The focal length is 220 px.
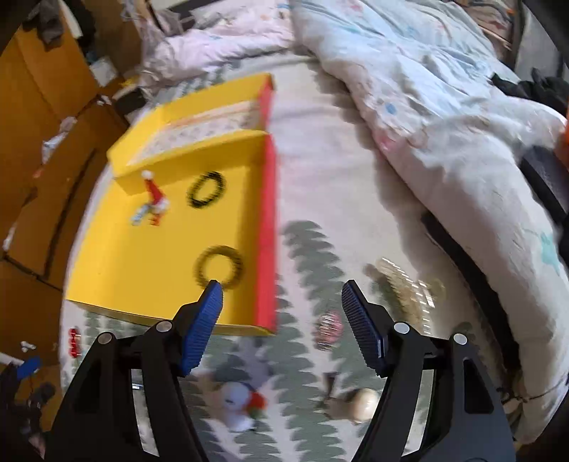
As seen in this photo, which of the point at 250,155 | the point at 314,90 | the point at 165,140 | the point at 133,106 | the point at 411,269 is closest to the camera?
the point at 411,269

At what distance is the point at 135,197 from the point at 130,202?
15 millimetres

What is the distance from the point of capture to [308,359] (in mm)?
185

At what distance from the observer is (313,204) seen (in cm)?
27.9

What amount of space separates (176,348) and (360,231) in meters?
0.229

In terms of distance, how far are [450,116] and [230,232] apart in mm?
329

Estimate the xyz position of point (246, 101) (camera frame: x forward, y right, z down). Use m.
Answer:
(0.433, -0.076, -0.283)

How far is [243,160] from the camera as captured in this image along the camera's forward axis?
331 millimetres

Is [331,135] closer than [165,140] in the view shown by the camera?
Yes

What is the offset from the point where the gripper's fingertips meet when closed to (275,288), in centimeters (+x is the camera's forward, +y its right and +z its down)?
(8.8, -0.6, 2.4)

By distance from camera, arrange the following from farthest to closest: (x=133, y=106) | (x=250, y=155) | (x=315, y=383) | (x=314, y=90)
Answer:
(x=133, y=106) → (x=314, y=90) → (x=250, y=155) → (x=315, y=383)

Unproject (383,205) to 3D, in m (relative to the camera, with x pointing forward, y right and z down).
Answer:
(0.264, 0.133, -0.030)

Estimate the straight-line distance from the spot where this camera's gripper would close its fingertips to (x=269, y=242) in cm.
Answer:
8.5

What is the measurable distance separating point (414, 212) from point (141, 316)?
34.2cm

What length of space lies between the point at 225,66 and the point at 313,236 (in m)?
0.754

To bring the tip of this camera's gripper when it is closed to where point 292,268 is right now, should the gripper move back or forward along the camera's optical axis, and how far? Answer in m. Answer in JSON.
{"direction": "forward", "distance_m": 0.105}

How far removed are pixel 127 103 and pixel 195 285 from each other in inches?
64.42

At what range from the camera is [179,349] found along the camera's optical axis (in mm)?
67

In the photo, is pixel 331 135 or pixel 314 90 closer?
pixel 331 135

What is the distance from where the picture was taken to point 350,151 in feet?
1.025

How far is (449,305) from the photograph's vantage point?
18.8cm

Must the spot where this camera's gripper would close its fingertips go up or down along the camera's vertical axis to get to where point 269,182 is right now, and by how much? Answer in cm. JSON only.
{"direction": "up", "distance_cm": 8.7}

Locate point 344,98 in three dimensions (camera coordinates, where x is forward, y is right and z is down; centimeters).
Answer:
(37.8, 12.9, -26.1)

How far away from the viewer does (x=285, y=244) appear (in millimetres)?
250

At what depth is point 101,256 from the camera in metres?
0.298

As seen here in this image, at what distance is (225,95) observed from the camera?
46.2cm

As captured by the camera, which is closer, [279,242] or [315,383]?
[315,383]
